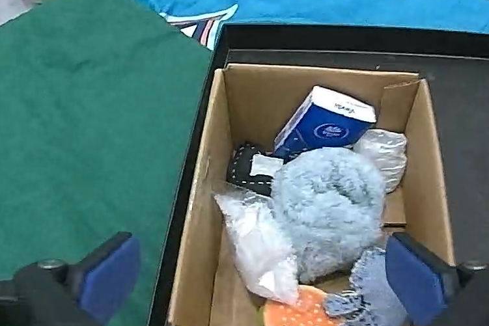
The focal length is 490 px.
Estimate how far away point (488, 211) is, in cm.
37.4
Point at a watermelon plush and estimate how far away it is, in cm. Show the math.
Position in the image: (293, 317)
Endpoints: (261, 312), (327, 314)
Apparent size = √((327 - 261)² + (314 - 312)²) = 66 px
Actual size ≈ 4.2 cm
Distance = focal length · actual size / apparent size = 490 · 4.2 / 66 = 31.2 cm
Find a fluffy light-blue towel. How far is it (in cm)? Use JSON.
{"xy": [326, 203], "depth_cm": 30.8}
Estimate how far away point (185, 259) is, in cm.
25.9
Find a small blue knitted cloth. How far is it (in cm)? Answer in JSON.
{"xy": [368, 301], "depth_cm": 28.9}
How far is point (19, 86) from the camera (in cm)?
50.7
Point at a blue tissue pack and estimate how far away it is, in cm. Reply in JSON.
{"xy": [326, 122], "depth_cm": 34.9}
